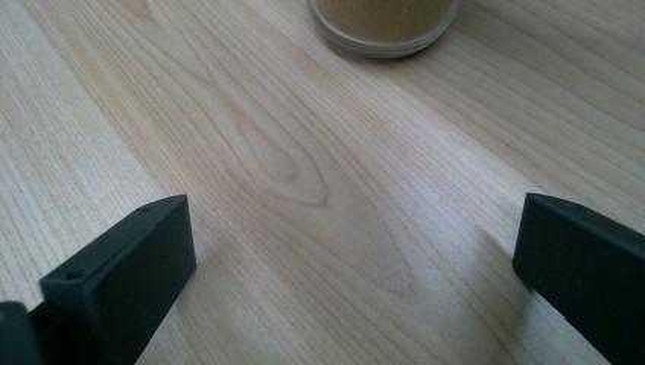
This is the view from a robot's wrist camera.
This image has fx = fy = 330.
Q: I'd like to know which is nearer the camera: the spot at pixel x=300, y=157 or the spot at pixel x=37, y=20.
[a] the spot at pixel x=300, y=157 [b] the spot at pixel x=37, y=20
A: [a] the spot at pixel x=300, y=157
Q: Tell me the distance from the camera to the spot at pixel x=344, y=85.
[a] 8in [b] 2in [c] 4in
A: [c] 4in
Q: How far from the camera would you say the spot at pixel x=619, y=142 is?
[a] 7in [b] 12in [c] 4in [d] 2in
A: [c] 4in
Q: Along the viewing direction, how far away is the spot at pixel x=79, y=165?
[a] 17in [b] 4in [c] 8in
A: [b] 4in
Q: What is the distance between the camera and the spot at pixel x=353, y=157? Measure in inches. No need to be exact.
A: 4in
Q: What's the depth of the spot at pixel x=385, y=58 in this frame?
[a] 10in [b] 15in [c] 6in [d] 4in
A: [d] 4in
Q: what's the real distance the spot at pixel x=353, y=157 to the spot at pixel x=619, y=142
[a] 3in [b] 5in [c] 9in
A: [a] 3in
